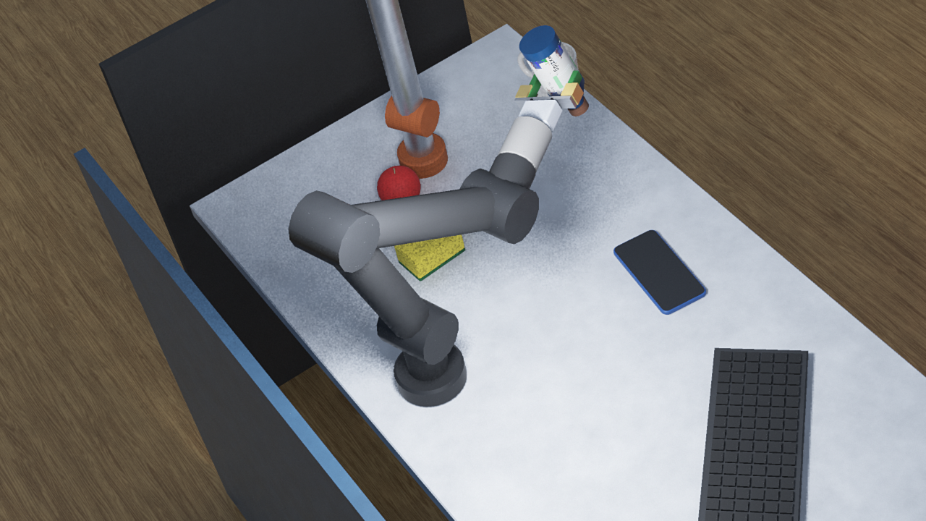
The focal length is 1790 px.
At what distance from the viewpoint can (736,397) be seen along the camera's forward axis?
96.32 inches

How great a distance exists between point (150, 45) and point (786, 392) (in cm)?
116.8

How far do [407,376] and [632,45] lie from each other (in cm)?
170.1

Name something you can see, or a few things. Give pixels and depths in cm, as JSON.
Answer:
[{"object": "keyboard", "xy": [754, 435], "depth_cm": 240.3}, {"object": "sponge", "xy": [429, 255], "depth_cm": 268.3}]

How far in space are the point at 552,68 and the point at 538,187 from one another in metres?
0.344

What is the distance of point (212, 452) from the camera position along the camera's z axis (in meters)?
3.234

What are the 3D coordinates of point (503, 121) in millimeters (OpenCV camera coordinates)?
(66, -225, 2907)

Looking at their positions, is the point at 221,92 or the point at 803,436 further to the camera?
the point at 221,92

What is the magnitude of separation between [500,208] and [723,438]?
0.434m

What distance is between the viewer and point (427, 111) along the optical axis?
9.070 ft

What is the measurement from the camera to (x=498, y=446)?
8.125ft

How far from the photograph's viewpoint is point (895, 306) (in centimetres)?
342.9

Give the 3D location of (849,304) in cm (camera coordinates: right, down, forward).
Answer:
(74.7, 8.5, 345.0)

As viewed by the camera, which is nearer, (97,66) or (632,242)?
(632,242)

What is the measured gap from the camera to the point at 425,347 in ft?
8.001

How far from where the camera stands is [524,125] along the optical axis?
8.042 ft

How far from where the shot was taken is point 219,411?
2.834 m

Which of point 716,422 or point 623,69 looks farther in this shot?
point 623,69
